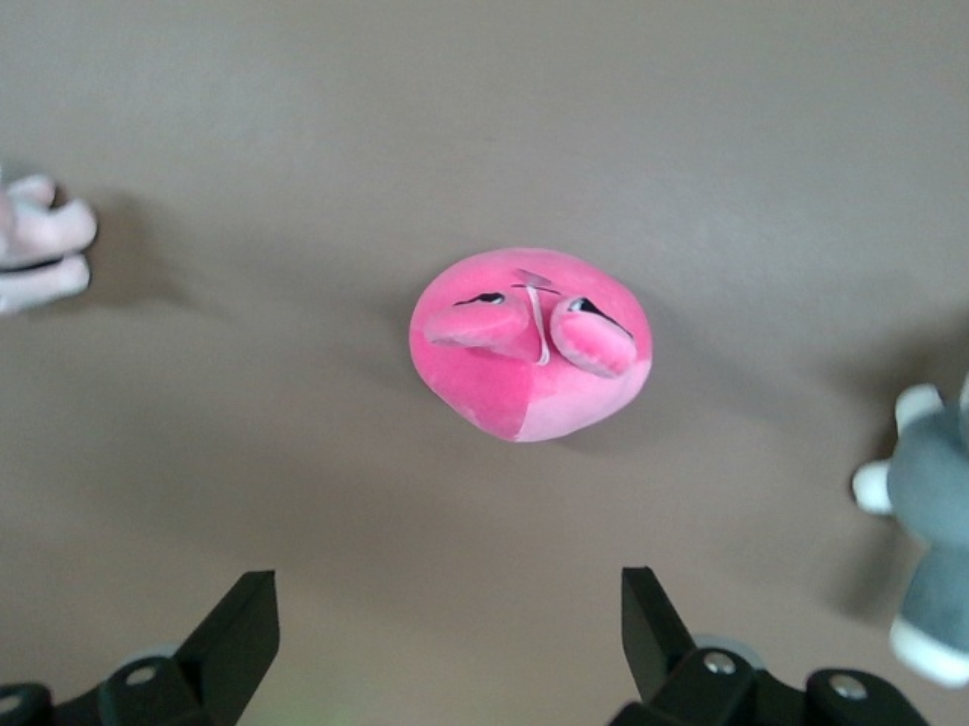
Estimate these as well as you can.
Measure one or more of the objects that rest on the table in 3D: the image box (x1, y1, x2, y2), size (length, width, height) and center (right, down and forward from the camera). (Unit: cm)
1. pink plush toy: [410, 248, 653, 442], [17.4, 13.8, 19.5], [3.2, -1.7, 43.6] cm

